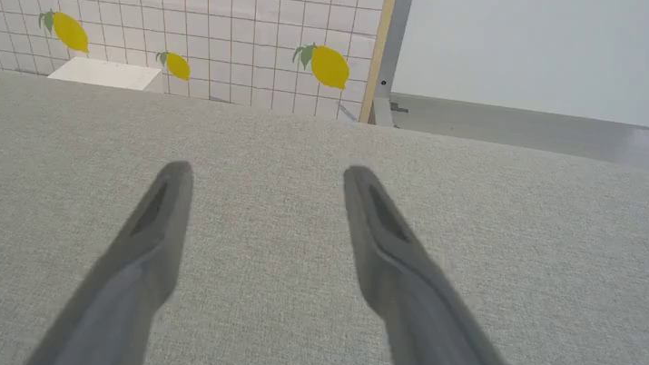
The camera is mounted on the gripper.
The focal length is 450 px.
The range offset of the spot at pixel column 15, row 64 beyond the spot at pixel column 17, row 348 is 74.9 centimeters.
The distance from the camera to the spot at pixel column 551, row 110 comes out to 113.7 centimeters.
The distance from the camera to the spot at pixel column 103, row 106 comes out to 41.0 centimeters.
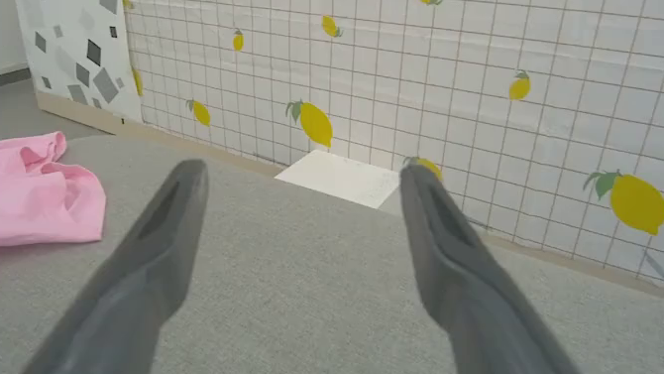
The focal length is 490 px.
The range offset of the spot at pixel column 82, row 125 beyond the spot at pixel column 59, row 360 is 146.1 centimeters.
The distance from the camera to the spot at pixel column 378, row 221 comes out to 44.8 centimeters.
The distance from the camera to the spot at pixel column 344, row 362 comes out to 30.1 centimeters.
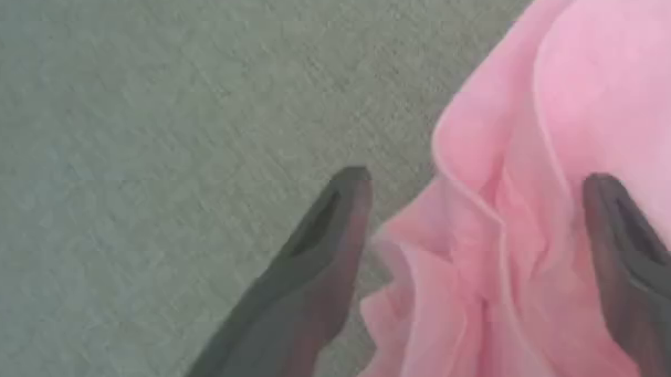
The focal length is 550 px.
The range offset of the spot at pixel column 179, row 297 beyond the spot at pixel column 292, row 296 is 9.2 centimeters.
The distance from the camera to the spot at pixel column 198, row 257 comes out to 17.6 centimeters.
The distance from the camera to the spot at pixel column 64, row 306 comes out to 18.9 centimeters.
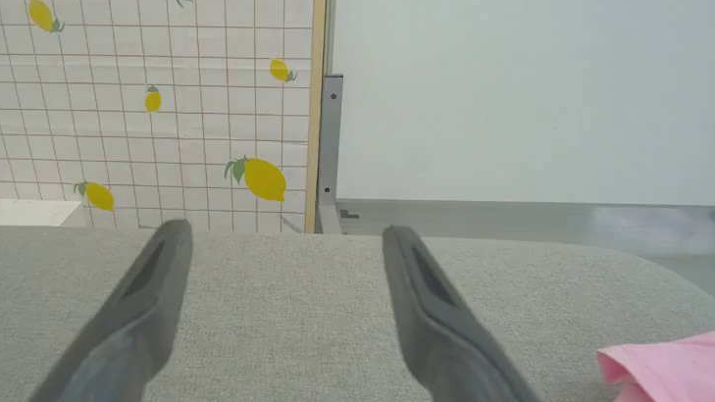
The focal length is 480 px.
The range offset of the spot at pixel column 637, row 230 beyond the spot at pixel column 10, row 206 is 43.7 centimeters.
The distance from the camera to the spot at pixel column 362, row 188 comes out to 114.0 centimeters.
The distance from the camera to the spot at pixel column 264, row 36 comes out to 80.6 centimeters.
